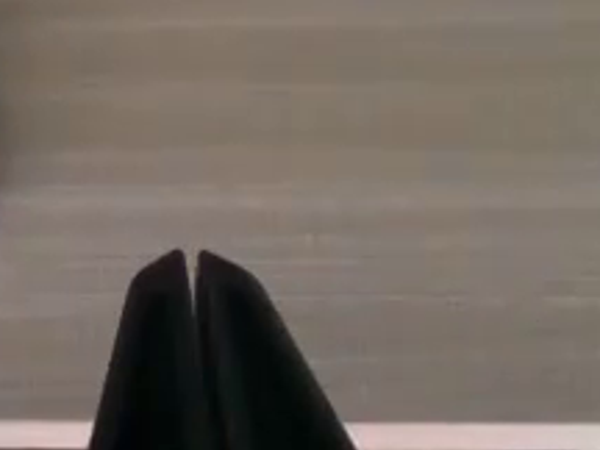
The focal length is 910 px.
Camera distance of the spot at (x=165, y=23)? 56.0 centimeters
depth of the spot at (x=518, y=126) 53.6 centimeters
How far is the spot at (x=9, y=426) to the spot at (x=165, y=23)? 27.5 centimeters
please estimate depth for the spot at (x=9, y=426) 38.9 centimeters
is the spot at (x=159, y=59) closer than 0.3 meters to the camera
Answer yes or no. no
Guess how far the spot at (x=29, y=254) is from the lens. 44.6 centimeters
